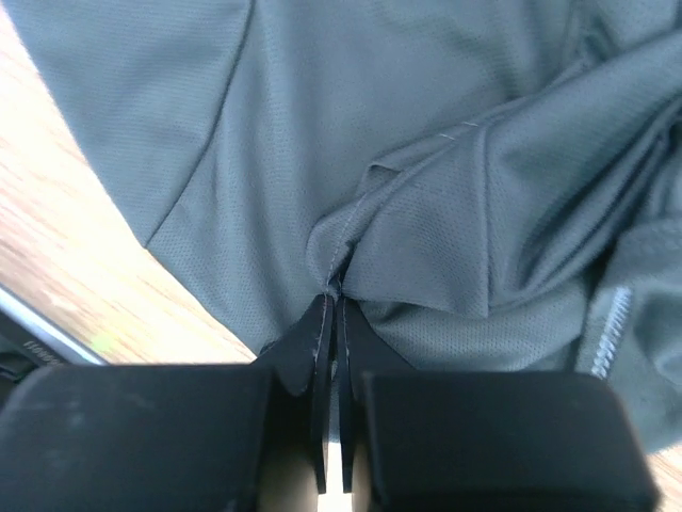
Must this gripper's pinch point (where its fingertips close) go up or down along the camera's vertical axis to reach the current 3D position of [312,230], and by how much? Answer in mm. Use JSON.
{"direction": "up", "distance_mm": 26}

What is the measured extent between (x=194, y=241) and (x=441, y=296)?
0.285 feet

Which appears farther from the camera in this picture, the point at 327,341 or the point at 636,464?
the point at 327,341

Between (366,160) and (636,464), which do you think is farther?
(366,160)

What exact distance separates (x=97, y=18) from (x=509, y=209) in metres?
0.145

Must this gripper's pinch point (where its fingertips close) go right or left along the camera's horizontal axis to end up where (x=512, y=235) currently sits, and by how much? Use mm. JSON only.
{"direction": "right", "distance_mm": 49}

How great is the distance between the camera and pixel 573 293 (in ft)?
0.404

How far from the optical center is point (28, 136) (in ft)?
0.532

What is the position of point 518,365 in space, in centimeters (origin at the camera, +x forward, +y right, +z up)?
(12.8, 5.4, -3.4)

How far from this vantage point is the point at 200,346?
0.568ft

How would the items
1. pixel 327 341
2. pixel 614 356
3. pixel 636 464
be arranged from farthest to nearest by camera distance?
pixel 614 356 → pixel 327 341 → pixel 636 464

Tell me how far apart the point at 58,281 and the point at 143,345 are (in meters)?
0.047

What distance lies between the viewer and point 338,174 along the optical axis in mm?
136

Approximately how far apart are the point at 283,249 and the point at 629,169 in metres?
0.105

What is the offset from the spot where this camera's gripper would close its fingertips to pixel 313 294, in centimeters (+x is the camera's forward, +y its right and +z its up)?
(-0.4, -0.7, 0.4)

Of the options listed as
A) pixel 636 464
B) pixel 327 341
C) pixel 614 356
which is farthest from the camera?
pixel 614 356

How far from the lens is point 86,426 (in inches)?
1.24

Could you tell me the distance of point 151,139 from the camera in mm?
142

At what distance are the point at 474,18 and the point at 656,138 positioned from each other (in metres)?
0.058

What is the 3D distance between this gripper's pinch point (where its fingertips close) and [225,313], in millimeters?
40

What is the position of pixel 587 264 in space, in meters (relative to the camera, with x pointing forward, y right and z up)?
(0.120, 0.071, -0.002)

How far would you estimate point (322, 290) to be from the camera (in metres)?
0.141

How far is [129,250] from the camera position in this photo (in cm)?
16.7

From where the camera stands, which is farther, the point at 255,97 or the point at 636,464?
the point at 255,97

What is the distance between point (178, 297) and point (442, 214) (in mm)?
112

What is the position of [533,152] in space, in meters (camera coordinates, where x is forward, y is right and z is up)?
(0.109, 0.050, 0.027)

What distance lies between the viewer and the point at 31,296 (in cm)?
18.7
